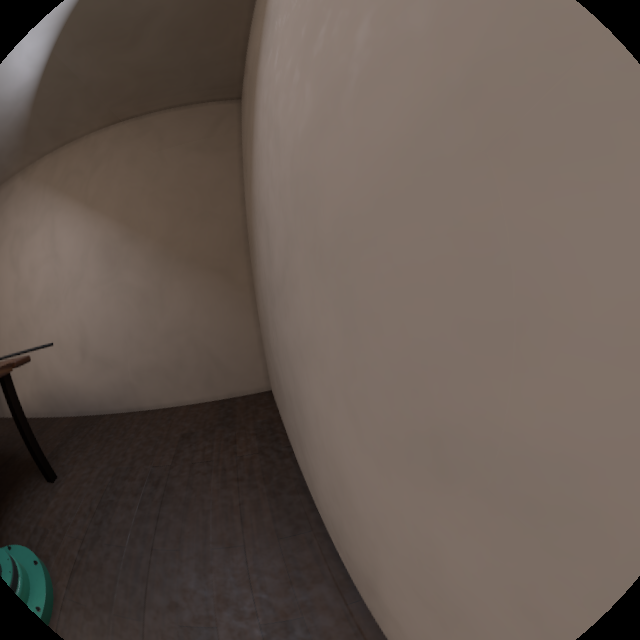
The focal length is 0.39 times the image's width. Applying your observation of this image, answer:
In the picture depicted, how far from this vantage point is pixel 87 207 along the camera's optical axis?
4.065 ft

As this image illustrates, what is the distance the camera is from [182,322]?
1665 mm

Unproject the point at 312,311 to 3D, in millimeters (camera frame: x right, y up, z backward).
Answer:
(-11, 12, -347)

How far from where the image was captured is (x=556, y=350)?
5.7 centimetres

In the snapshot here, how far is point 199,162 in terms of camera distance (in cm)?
151.4

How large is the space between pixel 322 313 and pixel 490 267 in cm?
23.2

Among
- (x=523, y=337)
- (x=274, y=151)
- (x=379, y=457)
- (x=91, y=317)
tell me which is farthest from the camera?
(x=91, y=317)

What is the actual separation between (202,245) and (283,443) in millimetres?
1463

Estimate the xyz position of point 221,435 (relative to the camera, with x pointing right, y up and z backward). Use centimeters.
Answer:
(-61.0, -71.5, -133.1)

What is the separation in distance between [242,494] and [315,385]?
86.5cm

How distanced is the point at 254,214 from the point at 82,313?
1735 mm

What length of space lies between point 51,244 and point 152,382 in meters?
1.596

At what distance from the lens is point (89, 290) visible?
1.361 m

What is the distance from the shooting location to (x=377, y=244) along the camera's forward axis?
160 mm

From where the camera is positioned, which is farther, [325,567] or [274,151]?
[325,567]

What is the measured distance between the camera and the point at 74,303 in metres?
1.317

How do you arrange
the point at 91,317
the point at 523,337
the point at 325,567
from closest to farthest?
1. the point at 523,337
2. the point at 325,567
3. the point at 91,317

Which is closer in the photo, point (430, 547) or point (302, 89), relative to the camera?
point (430, 547)

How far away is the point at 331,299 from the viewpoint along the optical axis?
0.265m

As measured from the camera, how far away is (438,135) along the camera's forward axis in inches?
3.32

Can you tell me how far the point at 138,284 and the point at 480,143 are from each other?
205.3cm

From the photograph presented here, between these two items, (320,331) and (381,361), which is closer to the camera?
(381,361)

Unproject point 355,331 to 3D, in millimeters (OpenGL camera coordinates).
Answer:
(32, -10, -220)
